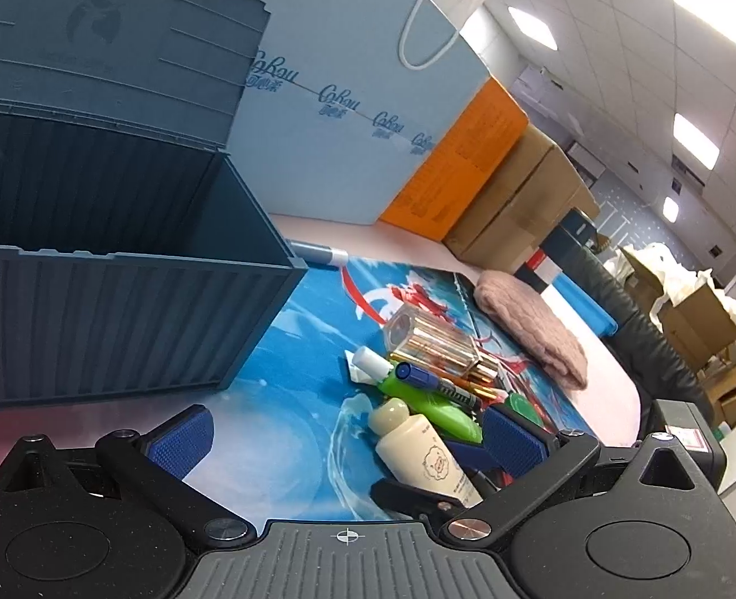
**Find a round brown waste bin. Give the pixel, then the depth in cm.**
No round brown waste bin in this image

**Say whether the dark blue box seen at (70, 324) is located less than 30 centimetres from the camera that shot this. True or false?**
True

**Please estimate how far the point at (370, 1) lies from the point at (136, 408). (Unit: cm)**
34.2 centimetres

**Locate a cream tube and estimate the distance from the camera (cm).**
(420, 457), 24.0 centimetres

